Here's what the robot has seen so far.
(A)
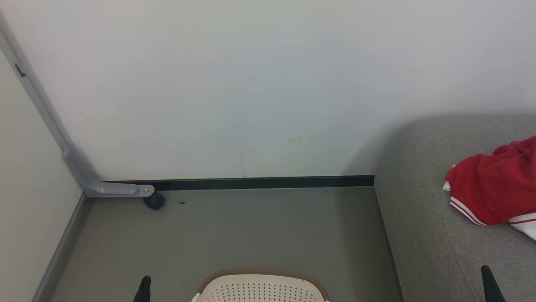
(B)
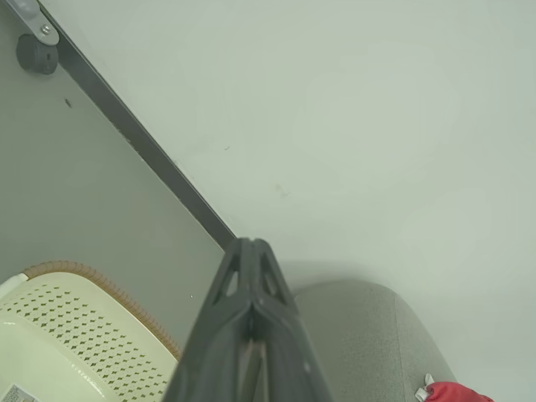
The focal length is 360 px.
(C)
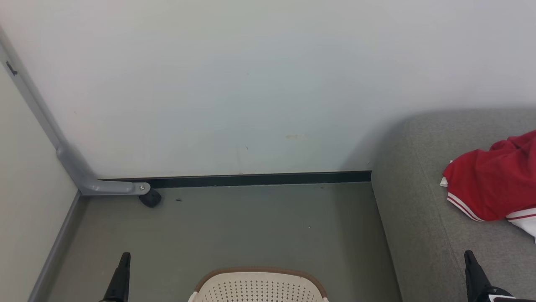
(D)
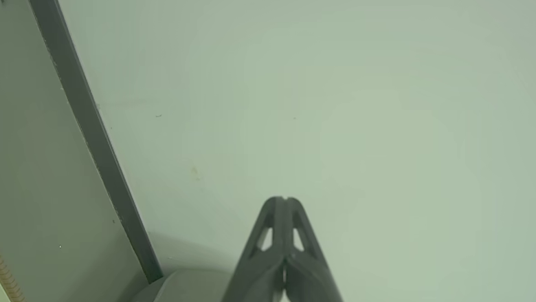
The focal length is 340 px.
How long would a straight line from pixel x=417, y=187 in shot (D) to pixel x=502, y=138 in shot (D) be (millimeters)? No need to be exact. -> Approximately 167 millimeters
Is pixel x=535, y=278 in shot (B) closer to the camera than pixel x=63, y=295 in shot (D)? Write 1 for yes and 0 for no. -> 0
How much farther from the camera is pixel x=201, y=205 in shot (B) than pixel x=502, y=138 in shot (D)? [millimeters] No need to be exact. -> 199 millimeters
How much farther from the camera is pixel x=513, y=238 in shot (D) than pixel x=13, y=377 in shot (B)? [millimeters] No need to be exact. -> 249 millimeters
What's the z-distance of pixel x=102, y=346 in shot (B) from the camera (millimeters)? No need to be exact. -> Approximately 442 millimeters
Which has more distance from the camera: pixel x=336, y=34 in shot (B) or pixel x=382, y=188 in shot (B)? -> Pixel x=382, y=188 in shot (B)
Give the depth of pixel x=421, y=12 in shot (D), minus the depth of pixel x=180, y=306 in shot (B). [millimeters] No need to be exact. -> -139 millimeters
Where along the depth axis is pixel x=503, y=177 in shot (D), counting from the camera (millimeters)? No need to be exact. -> Approximately 603 millimeters
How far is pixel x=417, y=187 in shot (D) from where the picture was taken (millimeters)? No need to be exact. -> Approximately 643 millimeters
